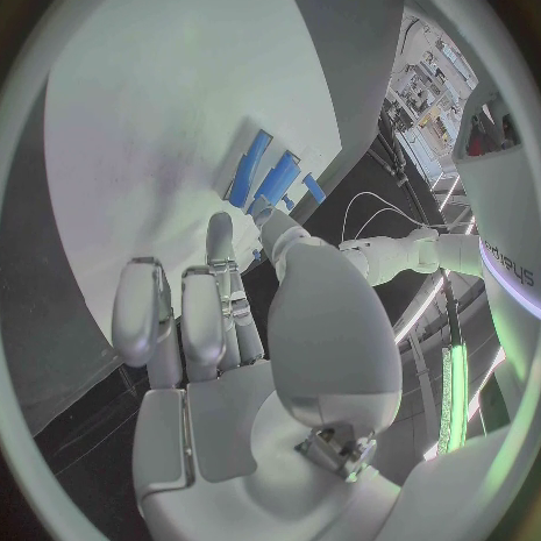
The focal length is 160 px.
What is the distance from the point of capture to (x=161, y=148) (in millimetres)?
62

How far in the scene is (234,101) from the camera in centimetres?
7.2

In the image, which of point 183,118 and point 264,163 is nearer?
point 183,118

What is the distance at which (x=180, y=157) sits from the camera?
3.01 inches

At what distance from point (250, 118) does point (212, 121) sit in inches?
1.21

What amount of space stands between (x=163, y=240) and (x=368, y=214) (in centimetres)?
77.7

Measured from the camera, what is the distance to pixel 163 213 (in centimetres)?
9.6

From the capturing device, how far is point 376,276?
365 millimetres

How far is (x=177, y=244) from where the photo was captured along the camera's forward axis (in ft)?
0.441

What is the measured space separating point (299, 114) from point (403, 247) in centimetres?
45.3

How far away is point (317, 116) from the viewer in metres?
0.138

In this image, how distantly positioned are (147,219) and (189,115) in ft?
0.202

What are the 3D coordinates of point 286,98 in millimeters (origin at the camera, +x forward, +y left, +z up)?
(94, -13, 108)

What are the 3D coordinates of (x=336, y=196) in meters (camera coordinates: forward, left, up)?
(0.664, -0.310, 0.278)

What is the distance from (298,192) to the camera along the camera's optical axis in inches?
11.09

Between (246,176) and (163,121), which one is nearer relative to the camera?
(163,121)

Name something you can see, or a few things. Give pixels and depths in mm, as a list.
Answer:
- blue block [250,166]: 107 mm

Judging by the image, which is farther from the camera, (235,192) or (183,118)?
(235,192)
